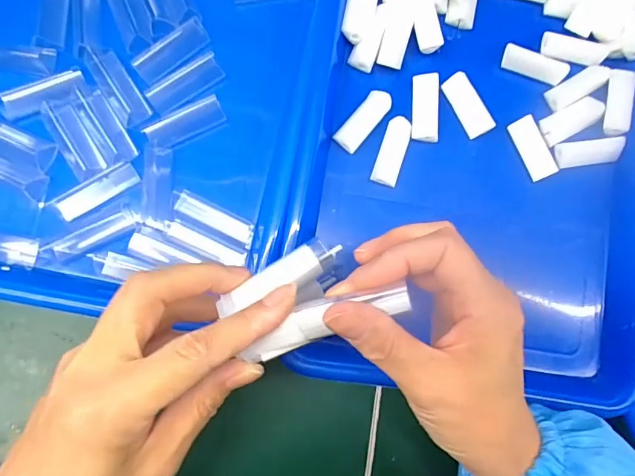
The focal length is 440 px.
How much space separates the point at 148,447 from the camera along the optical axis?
194 mm

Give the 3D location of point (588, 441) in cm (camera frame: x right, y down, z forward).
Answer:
(13.3, 10.0, 20.7)

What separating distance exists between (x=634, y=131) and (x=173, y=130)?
0.33 meters

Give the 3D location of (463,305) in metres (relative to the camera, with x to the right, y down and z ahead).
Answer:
(0.066, 0.030, 0.195)

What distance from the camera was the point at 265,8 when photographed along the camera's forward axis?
325 millimetres

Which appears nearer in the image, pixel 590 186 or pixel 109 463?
pixel 109 463

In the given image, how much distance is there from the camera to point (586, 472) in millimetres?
195

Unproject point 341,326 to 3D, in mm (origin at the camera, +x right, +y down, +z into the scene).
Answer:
(10, 38, 188)

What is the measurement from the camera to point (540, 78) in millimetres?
318

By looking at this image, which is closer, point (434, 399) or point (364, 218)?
point (434, 399)

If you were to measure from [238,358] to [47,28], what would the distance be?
0.27 metres

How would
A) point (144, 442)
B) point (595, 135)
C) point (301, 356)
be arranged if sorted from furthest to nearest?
point (595, 135) → point (301, 356) → point (144, 442)

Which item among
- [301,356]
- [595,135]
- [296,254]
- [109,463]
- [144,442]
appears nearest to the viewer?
[109,463]

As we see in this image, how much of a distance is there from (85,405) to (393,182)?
0.723ft

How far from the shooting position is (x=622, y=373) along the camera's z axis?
0.28 meters

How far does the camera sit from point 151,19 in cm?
31.2

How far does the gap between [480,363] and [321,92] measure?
0.19 metres

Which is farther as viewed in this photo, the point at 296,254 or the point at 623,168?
the point at 623,168

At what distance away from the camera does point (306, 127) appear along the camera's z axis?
289 mm

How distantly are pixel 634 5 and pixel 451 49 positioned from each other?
0.13 meters

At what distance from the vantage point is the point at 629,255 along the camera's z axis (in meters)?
0.29

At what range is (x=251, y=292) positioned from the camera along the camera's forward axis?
0.23m

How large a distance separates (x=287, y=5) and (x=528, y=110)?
0.629 ft
